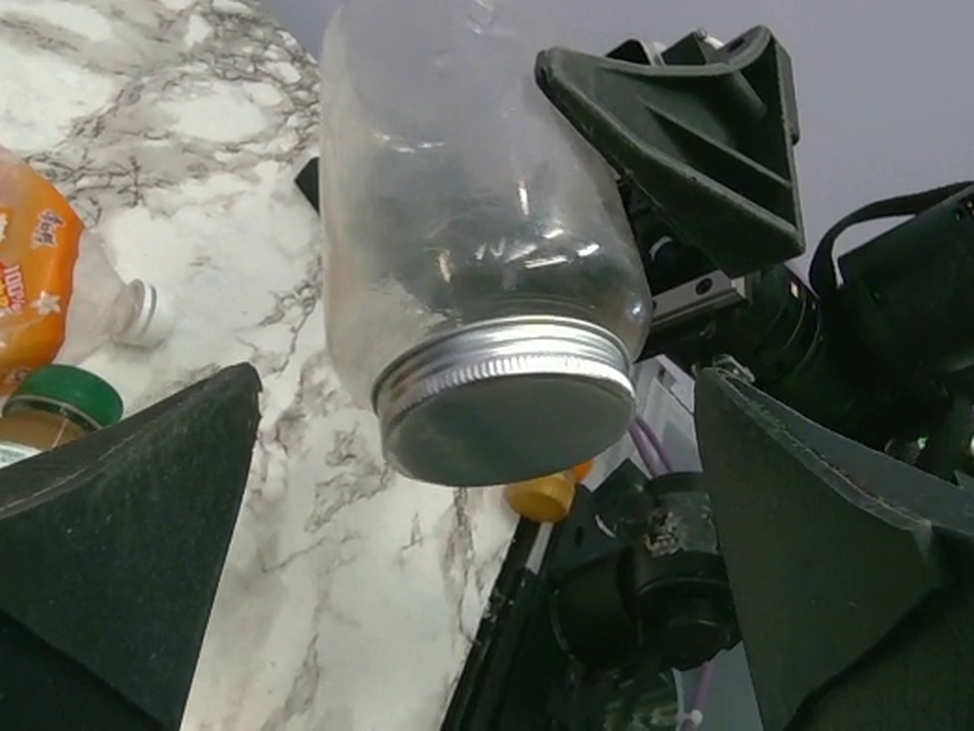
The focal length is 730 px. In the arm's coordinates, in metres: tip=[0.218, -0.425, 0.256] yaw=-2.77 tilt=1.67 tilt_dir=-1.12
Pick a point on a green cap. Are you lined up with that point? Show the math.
Green cap: at (64, 386)
Going straight down, the gripper lands at: (474, 385)
Offset right in the picture ≈ -0.058 m
Offset up in the picture ≈ 0.087 m
Picture right, in the arm's axes = (cos(yaw), sin(yaw)) = (cos(-2.77), sin(-2.77)) = (-0.932, -0.363)
Picture up, in the arm's axes = (-sin(yaw), cos(yaw)) = (0.363, -0.932)
Move = offset right × picture right + offset up × picture up = -0.058 × (-0.932, -0.363) + 0.087 × (0.363, -0.932) = (0.086, -0.060) m
Target = tip + move = (0.218, -0.425) + (0.086, -0.060) = (0.304, -0.485) m
Length of the move = √(0.086² + (-0.060)²) = 0.105 m
Lined up (within 0.02 m)? 0.105 ≥ 0.02, so no
